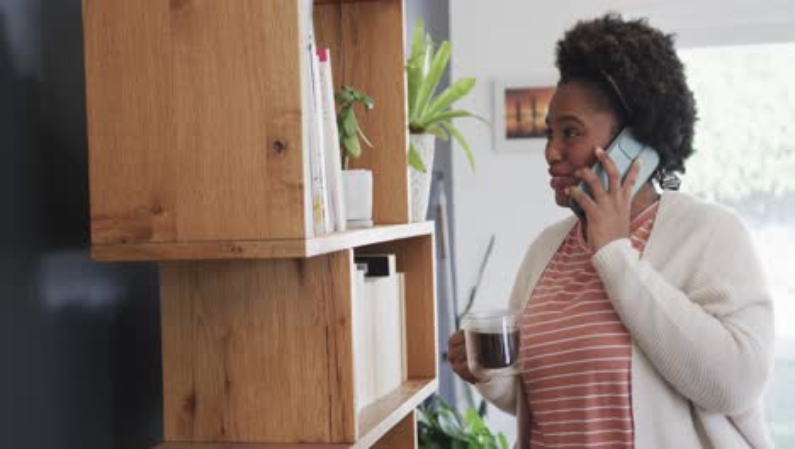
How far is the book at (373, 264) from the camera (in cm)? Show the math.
Endpoints: (354, 262), (396, 261)
Real size ≈ 7.7 cm
Size in pixels = sqrt((396 - 354)^2 + (262 - 261)^2) = 42 px
Focal length ≈ 1080 px
Distance from the camera = focal length * real size / size in pixels = 1080 * 7.7 / 42 = 198.0 cm
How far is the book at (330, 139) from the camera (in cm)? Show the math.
Endpoints: (323, 48), (338, 231)
Real size ≈ 28.3 cm
Size in pixels = sqrt((338 - 323)^2 + (231 - 48)^2) = 184 px
Distance from the camera = focal length * real size / size in pixels = 1080 * 28.3 / 184 = 166.1 cm
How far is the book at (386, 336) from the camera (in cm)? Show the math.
Endpoints: (381, 276), (390, 393)
Real size ≈ 21.6 cm
Size in pixels = sqrt((390 - 381)^2 + (393 - 276)^2) = 117 px
Distance from the camera = focal length * real size / size in pixels = 1080 * 21.6 / 117 = 199.4 cm
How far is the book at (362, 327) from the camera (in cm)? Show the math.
Endpoints: (360, 263), (365, 406)
Real size ≈ 24.8 cm
Size in pixels = sqrt((365 - 360)^2 + (406 - 263)^2) = 143 px
Distance from the camera = focal length * real size / size in pixels = 1080 * 24.8 / 143 = 187.3 cm
